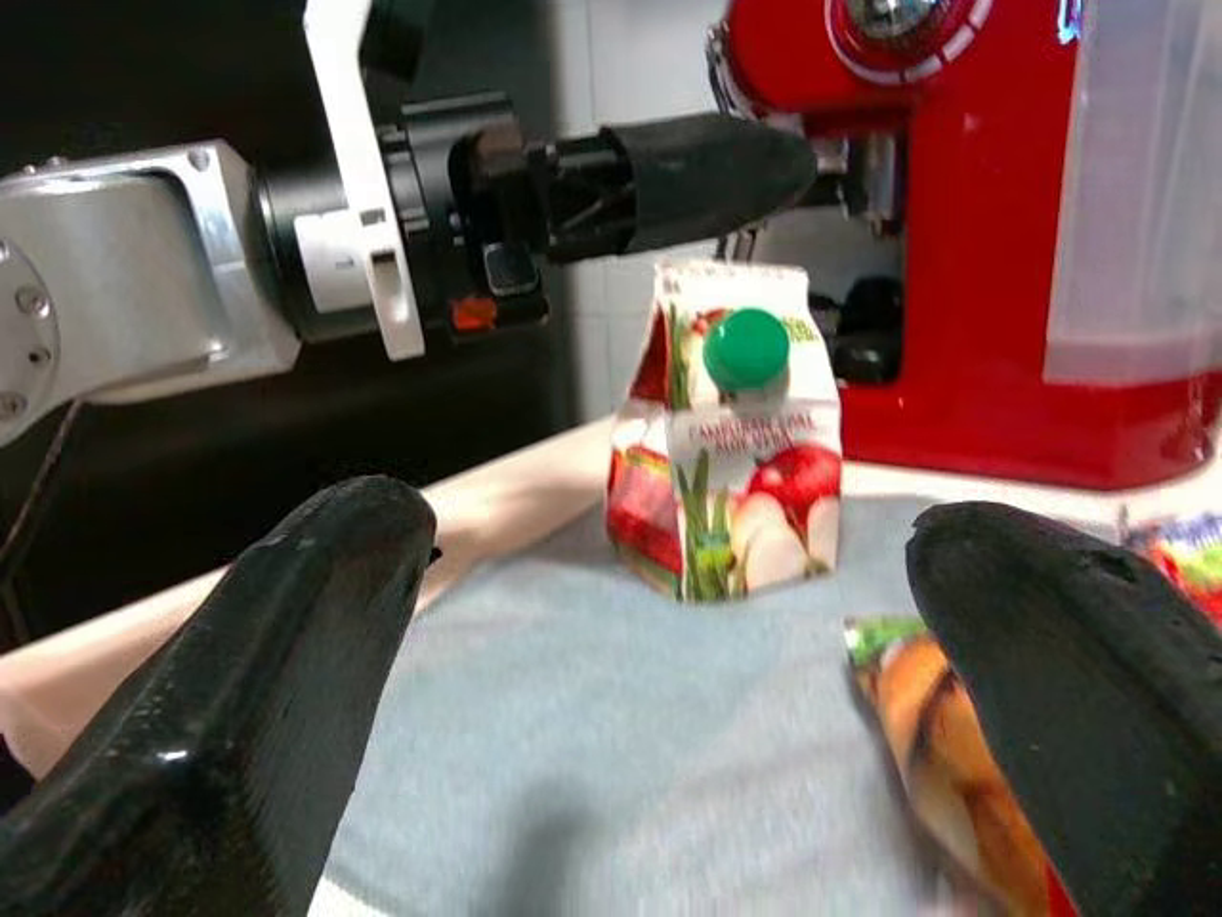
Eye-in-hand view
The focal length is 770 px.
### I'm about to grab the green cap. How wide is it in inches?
1.2

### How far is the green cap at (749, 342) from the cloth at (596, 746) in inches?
5.7

